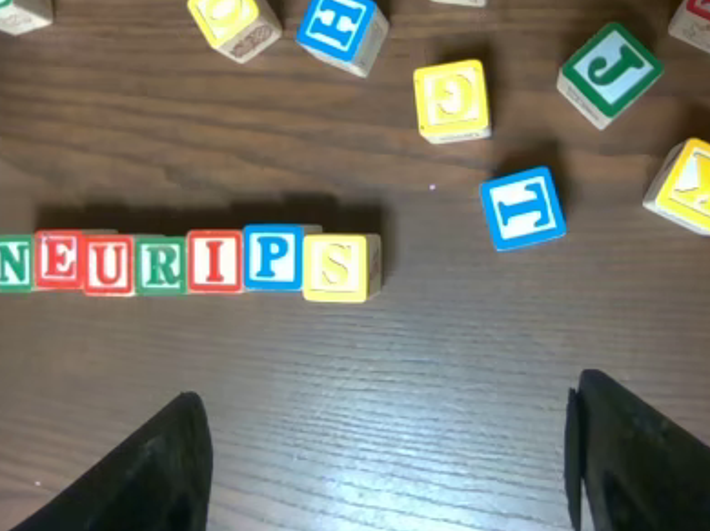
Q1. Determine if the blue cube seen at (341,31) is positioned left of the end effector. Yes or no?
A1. yes

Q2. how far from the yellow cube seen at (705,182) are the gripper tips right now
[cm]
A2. around 19.5 cm

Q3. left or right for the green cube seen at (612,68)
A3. right

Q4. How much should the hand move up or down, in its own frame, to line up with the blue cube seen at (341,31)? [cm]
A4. up by 3.6 cm

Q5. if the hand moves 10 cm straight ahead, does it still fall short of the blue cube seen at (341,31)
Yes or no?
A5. yes

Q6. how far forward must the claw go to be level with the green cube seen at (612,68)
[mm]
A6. around 173 mm

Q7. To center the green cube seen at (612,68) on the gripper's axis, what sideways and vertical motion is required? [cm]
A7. right by 9.6 cm, then up by 2.7 cm

